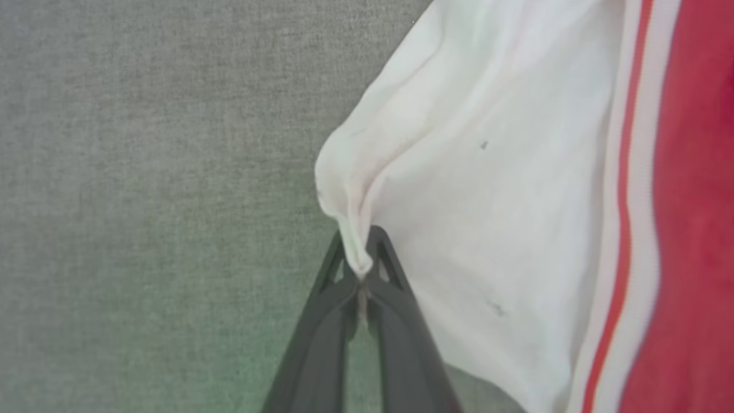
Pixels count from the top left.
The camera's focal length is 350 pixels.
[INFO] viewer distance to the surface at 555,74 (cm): 10.4
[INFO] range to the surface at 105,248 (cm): 12.3
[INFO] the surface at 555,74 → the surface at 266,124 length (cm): 9.6
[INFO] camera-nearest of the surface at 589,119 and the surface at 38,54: surface at 589,119
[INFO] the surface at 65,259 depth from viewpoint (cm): 12.4
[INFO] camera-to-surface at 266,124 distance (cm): 12.1
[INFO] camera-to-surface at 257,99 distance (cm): 12.2
